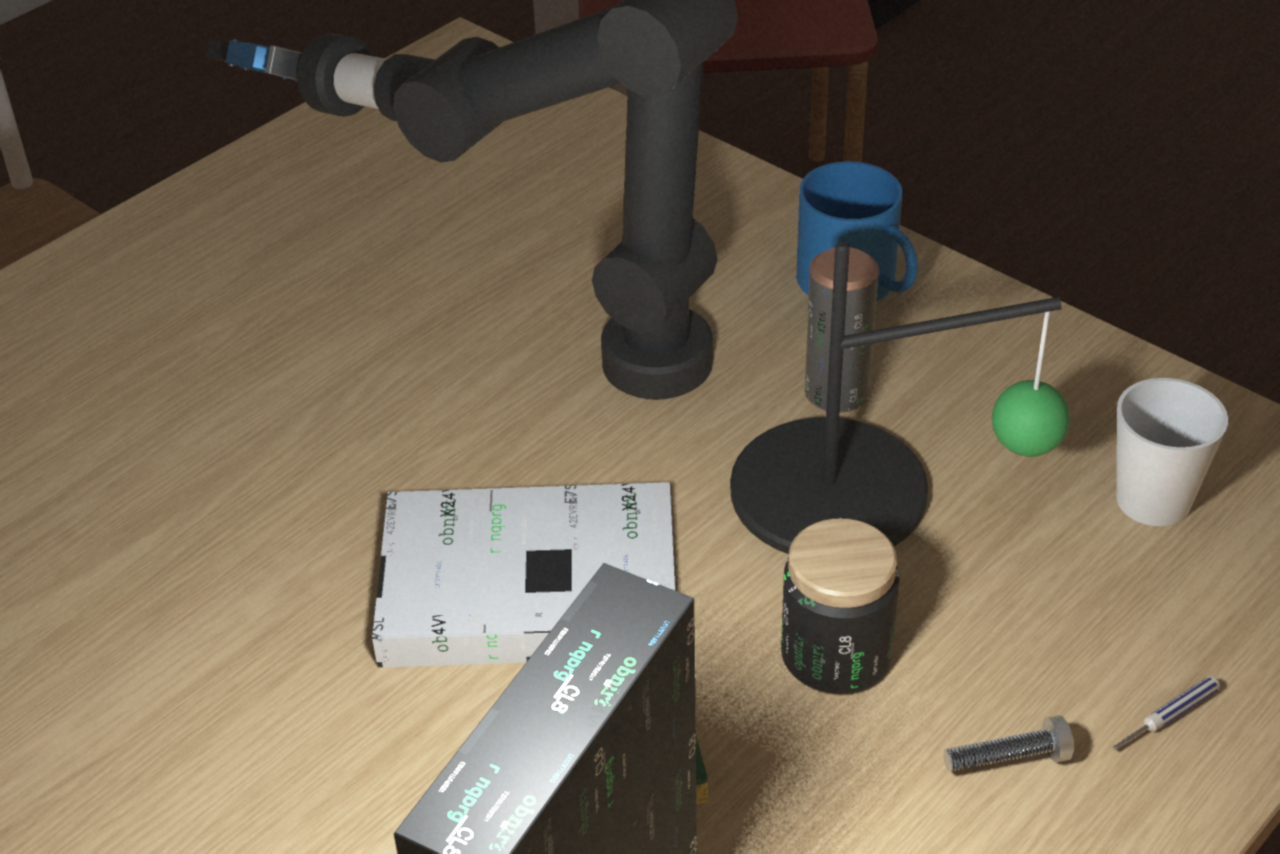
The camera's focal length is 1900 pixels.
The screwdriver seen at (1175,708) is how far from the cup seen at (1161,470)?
Approx. 0.19 m

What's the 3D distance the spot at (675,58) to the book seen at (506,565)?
Approx. 0.38 m

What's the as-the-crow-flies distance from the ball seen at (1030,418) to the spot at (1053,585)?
Approx. 0.13 m

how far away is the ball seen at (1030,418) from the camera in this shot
Approx. 1.37 m

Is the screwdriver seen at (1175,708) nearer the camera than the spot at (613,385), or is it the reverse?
The screwdriver seen at (1175,708)

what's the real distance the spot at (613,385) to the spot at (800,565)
Approx. 0.34 m

